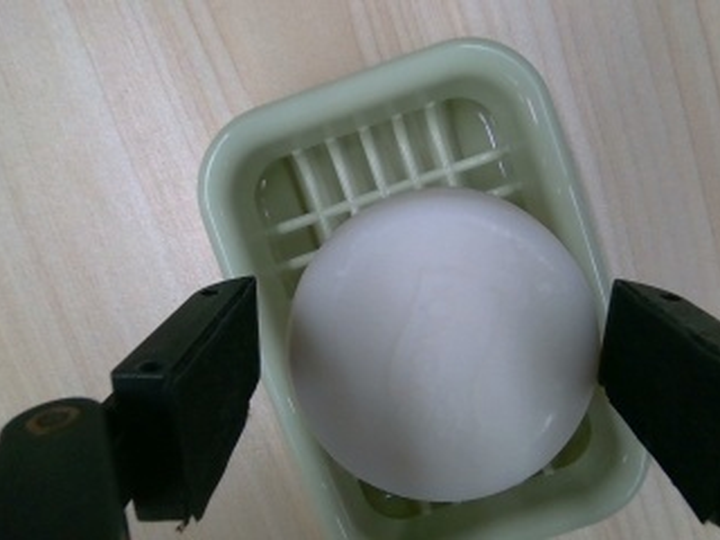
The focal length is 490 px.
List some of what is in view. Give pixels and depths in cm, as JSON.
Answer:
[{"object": "pale green slotted dish", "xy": [244, 158], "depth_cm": 11.4}, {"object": "smooth white ball", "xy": [444, 343], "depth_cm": 9.5}]

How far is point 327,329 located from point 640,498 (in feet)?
0.416

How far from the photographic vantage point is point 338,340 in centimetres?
9.8

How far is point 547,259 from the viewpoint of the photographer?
0.093 meters

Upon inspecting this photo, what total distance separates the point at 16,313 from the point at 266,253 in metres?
0.090

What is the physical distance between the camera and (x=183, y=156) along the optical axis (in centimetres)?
14.5

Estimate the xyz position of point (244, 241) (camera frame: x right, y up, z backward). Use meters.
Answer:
(-0.027, 0.007, -0.116)

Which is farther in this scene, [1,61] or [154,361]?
[1,61]

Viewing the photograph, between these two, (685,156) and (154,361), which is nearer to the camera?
(154,361)

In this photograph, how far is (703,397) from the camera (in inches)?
2.61

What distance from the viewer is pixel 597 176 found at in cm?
14.1

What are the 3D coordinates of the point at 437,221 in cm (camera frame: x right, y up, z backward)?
(1.5, 0.9, -9.4)

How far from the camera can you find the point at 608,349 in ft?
0.291

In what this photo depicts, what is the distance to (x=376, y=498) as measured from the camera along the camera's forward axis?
134 mm

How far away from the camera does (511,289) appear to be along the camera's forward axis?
0.308 ft

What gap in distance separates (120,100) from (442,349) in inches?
4.65
